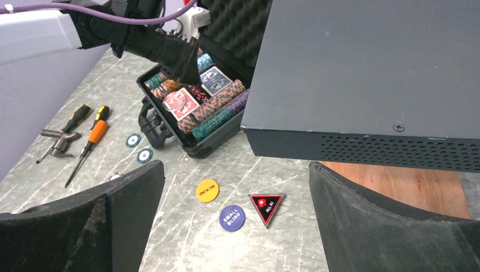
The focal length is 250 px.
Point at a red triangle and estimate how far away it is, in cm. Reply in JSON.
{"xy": [265, 202], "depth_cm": 45.2}
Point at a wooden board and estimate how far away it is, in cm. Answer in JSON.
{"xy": [427, 189], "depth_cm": 39.4}
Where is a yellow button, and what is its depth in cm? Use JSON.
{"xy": [207, 188], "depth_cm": 49.7}
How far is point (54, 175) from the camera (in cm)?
61.7
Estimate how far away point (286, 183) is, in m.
0.47
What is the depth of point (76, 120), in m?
0.69
